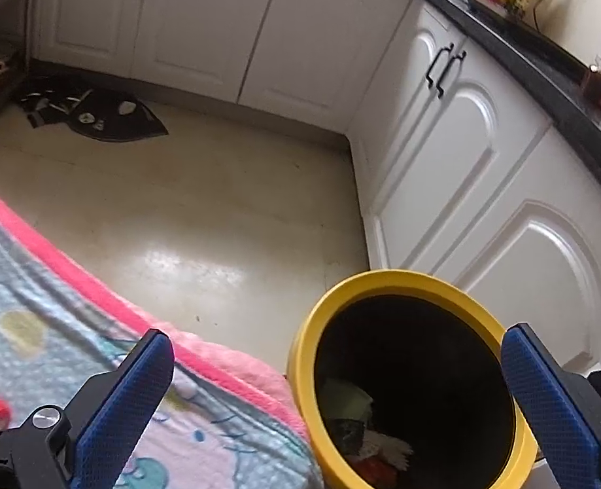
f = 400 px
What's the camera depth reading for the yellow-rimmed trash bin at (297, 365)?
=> 0.317 metres.
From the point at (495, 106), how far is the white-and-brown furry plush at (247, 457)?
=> No white-and-brown furry plush in view, so I can't say.
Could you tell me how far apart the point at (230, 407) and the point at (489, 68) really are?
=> 0.729 metres.
